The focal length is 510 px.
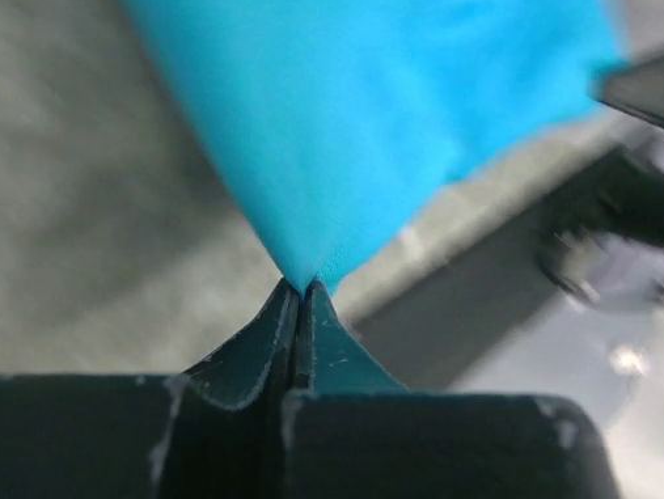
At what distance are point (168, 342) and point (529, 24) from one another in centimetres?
21.2

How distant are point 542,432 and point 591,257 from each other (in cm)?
46.5

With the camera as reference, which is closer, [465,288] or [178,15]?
[178,15]

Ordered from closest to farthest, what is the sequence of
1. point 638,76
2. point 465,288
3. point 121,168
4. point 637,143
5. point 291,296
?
1. point 291,296
2. point 121,168
3. point 638,76
4. point 465,288
5. point 637,143

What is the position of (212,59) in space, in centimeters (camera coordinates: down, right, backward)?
(-5.6, -3.5, -14.9)

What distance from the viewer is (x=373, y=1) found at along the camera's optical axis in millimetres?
180

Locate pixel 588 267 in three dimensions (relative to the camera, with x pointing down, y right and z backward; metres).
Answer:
(0.016, 0.227, -0.454)

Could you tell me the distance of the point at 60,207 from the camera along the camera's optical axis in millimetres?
145

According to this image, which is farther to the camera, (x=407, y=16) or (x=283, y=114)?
(x=407, y=16)

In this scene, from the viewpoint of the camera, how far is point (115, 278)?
0.164 m

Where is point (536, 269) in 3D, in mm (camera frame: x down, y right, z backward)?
(15, 155, -390)

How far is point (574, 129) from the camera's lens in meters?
0.351

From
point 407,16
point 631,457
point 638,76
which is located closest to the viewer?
point 407,16

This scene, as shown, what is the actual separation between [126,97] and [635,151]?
436 millimetres

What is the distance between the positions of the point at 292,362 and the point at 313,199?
0.093m

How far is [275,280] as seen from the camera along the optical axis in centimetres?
21.4

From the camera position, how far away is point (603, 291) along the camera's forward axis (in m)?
0.527

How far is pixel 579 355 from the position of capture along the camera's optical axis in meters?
0.561

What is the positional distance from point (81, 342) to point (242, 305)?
6.2 cm

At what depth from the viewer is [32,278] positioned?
147 millimetres

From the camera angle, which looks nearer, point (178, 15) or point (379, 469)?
point (379, 469)

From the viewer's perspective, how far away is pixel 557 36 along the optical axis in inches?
9.56

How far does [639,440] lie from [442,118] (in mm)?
919
